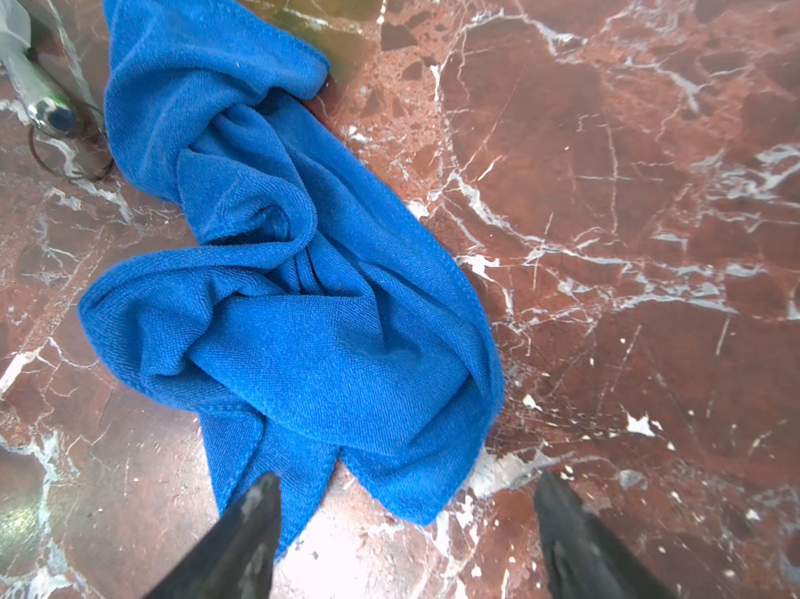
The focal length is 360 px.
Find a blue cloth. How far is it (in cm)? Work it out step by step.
Pixel: (309, 330)
Opposite edges: (110, 49), (414, 522)
Apparent size = √((414 - 110)² + (522 - 49)²) = 562 px
Physical size ≈ 27.9 cm
Depth = focal length · physical size / apparent size = 360 · 27.9 / 562 = 17.9 cm
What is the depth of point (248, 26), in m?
0.21
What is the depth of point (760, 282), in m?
0.18
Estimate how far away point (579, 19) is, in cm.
23.6
